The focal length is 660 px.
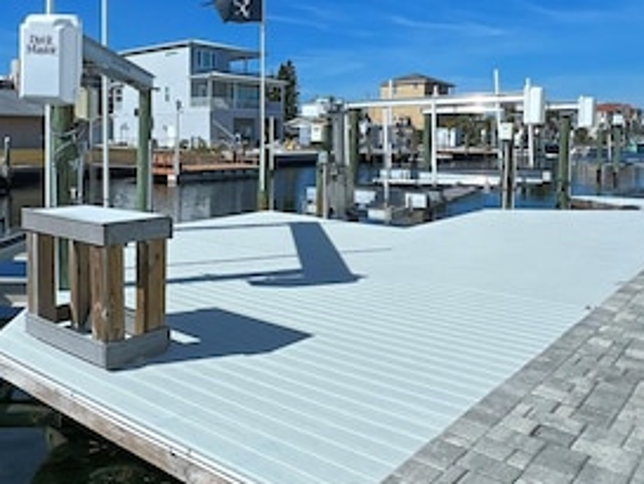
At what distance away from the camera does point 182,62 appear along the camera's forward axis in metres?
45.3

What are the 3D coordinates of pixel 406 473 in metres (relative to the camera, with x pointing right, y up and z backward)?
(0.33, -0.97, -3.05)

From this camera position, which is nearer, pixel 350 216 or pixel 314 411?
pixel 314 411

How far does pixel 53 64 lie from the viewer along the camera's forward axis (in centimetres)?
469

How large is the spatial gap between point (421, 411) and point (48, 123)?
12.2ft

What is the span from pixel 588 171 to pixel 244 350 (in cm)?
3791

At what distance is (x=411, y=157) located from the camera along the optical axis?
47.1 metres

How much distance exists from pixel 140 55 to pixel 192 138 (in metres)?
8.26

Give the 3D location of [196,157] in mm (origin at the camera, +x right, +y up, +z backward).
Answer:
(-7531, 5086, -37930)

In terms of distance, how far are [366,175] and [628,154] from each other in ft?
97.1

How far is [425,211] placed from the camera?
16302 mm

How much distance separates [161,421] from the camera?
3.51 metres

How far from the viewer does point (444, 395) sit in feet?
13.2

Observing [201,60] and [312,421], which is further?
[201,60]

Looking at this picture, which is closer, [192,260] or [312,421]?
[312,421]

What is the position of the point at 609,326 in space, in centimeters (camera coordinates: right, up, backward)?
(216, -61, -564)

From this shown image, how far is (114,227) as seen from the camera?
12.5 feet

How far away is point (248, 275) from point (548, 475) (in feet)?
14.3

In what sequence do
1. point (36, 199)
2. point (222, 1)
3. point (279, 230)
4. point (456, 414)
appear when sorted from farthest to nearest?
point (36, 199)
point (222, 1)
point (279, 230)
point (456, 414)

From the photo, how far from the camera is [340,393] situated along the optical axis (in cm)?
398

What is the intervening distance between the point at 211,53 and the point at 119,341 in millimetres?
45391

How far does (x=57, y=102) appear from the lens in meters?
4.82

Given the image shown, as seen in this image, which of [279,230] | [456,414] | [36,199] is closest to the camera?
[456,414]
